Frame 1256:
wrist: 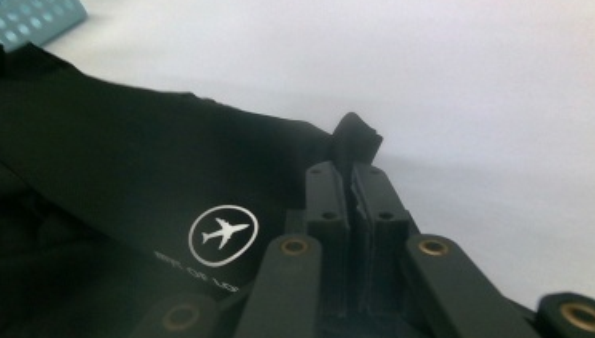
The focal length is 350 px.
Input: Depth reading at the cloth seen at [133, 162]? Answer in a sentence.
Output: Relative to the camera, the cloth seen at [133, 162] sits at a depth of 189 mm.
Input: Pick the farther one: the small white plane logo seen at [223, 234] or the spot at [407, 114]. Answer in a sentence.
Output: Between the spot at [407, 114] and the small white plane logo seen at [223, 234], the one that lies farther from the camera is the spot at [407, 114].
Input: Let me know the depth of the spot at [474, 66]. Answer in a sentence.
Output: Looking through the camera, the spot at [474, 66] is about 215 mm away.
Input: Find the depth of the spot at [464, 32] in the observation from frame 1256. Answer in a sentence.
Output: The range from the camera to the spot at [464, 32] in the observation from frame 1256 is 241 mm.
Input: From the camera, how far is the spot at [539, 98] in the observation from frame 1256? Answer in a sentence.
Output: From where the picture was taken, the spot at [539, 98] in the observation from frame 1256 is about 185 mm away.
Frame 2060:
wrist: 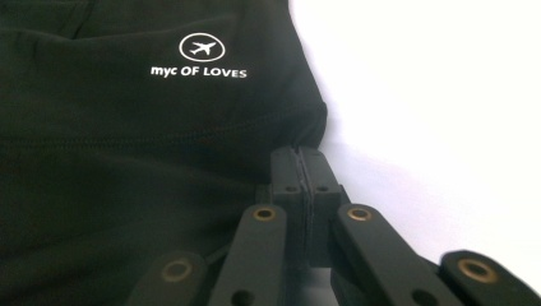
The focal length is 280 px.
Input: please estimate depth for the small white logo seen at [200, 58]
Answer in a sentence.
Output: The small white logo seen at [200, 58] is at a depth of 175 mm.
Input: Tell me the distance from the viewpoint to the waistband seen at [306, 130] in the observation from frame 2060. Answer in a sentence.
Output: Seen from the camera, the waistband seen at [306, 130] in the observation from frame 2060 lies at a depth of 149 mm.
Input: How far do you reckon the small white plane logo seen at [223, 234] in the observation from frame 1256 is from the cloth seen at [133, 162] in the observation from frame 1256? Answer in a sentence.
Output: The distance of the small white plane logo seen at [223, 234] in the observation from frame 1256 from the cloth seen at [133, 162] in the observation from frame 1256 is about 79 mm.
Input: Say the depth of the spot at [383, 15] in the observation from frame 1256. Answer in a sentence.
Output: The spot at [383, 15] in the observation from frame 1256 appears at a camera distance of 282 mm.
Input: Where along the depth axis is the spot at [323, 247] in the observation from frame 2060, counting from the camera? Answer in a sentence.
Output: Judging by eye, the spot at [323, 247] in the observation from frame 2060 is 81 mm from the camera.
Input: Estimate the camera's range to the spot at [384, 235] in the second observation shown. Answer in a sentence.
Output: Seen from the camera, the spot at [384, 235] in the second observation shown lies at a depth of 61 mm.
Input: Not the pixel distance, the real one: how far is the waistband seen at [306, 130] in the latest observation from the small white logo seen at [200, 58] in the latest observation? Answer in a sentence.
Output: The distance from the waistband seen at [306, 130] in the latest observation to the small white logo seen at [200, 58] in the latest observation is 84 mm.
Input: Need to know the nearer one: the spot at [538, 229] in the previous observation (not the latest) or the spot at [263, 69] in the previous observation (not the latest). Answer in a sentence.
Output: Of the spot at [538, 229] in the previous observation (not the latest) and the spot at [263, 69] in the previous observation (not the latest), the lower depth value goes to the spot at [538, 229] in the previous observation (not the latest).
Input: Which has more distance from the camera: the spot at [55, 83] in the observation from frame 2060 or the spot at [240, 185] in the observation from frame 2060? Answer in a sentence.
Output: Of the spot at [240, 185] in the observation from frame 2060 and the spot at [55, 83] in the observation from frame 2060, the more remote from the camera is the spot at [55, 83] in the observation from frame 2060.
